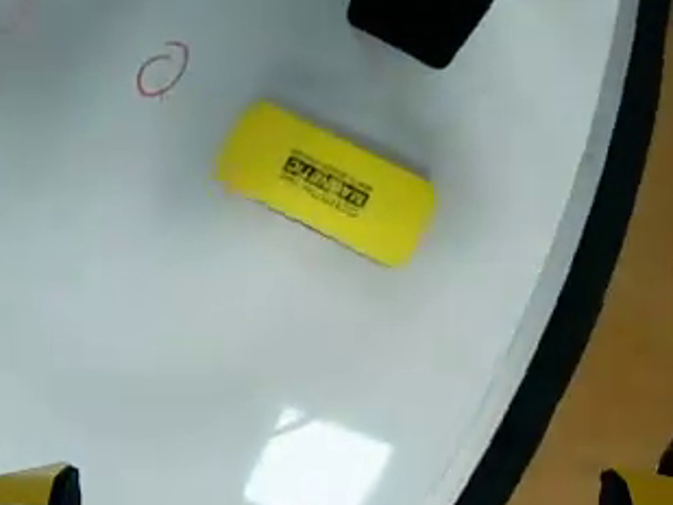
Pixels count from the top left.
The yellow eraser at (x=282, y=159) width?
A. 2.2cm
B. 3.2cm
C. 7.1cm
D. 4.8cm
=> D.
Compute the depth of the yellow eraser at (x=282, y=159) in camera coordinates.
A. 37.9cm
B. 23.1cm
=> B.
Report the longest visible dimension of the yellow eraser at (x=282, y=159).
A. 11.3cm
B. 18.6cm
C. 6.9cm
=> A.
